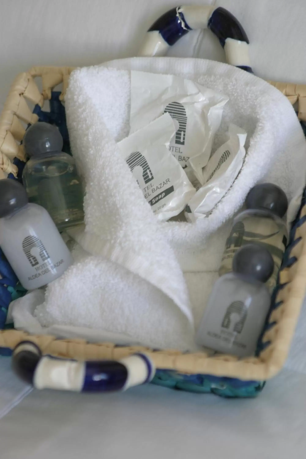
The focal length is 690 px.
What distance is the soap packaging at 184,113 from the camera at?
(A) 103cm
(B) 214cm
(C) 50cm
(C) 50cm
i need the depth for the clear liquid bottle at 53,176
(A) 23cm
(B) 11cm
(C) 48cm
(C) 48cm
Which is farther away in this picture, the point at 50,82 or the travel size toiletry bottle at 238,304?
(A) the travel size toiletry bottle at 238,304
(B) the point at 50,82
(B) the point at 50,82
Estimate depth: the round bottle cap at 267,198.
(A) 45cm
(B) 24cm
(A) 45cm
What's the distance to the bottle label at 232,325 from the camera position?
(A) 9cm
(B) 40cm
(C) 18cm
(B) 40cm
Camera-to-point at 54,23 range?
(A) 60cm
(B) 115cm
(A) 60cm
